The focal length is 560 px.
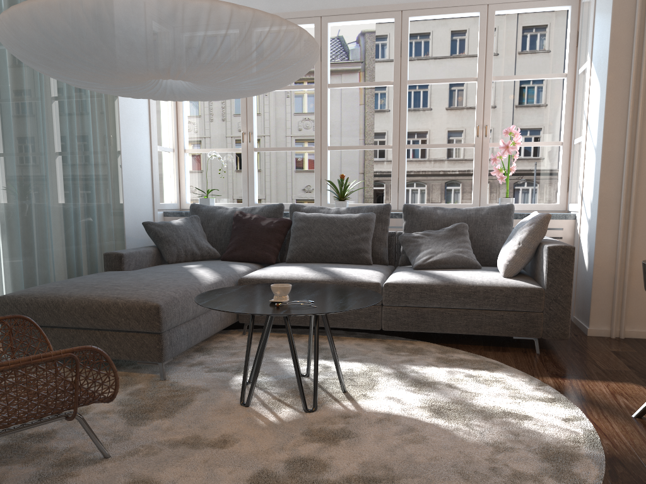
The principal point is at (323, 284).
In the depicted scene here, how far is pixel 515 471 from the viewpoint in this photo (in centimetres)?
186

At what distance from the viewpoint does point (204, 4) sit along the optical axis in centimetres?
206

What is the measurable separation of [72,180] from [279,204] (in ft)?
5.05

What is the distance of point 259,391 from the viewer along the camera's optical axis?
262 cm

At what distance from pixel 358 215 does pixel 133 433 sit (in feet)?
8.39

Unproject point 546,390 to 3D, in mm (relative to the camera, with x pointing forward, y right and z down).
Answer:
(2652, 1063, 507)

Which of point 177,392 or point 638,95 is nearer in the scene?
point 177,392

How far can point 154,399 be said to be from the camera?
2527 mm

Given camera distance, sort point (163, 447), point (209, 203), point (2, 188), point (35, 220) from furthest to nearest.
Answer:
point (209, 203)
point (35, 220)
point (2, 188)
point (163, 447)

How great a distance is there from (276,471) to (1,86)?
276cm

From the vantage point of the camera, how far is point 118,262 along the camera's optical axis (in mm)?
3801

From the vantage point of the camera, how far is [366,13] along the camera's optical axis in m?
4.70

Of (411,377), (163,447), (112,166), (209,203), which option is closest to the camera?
(163,447)

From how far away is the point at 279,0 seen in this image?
4.85 m

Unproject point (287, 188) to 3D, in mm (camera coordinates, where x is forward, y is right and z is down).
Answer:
(62321, -3911, -10642)

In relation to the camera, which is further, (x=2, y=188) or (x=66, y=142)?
(x=66, y=142)

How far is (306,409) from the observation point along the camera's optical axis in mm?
2368

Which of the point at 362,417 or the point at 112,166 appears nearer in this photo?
the point at 362,417

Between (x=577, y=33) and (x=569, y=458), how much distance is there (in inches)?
147

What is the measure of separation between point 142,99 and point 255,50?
8.76 ft

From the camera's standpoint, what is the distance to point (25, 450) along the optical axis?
2.02 metres

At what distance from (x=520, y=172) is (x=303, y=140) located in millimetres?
22944

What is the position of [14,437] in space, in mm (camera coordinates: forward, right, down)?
(2125, -1176, 584)
